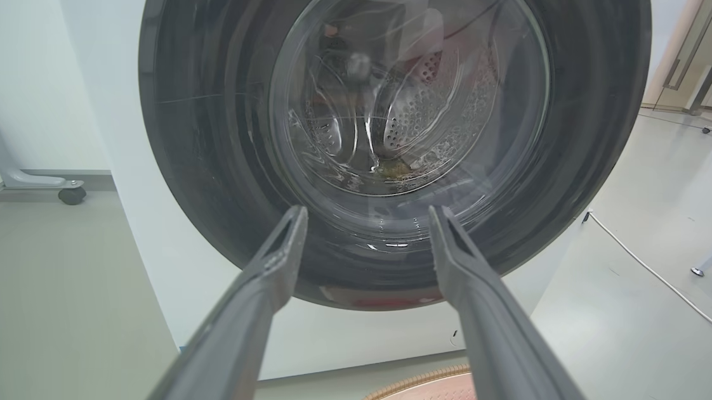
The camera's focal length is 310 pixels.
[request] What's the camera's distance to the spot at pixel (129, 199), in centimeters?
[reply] 31.5 cm
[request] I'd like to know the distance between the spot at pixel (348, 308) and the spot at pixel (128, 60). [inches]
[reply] 13.5 in
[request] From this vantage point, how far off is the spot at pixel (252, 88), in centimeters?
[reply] 27.2 cm
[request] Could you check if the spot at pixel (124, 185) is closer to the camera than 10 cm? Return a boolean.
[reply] false
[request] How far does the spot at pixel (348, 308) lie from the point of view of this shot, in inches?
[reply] 15.7 in
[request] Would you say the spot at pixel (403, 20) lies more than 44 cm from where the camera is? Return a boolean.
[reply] false
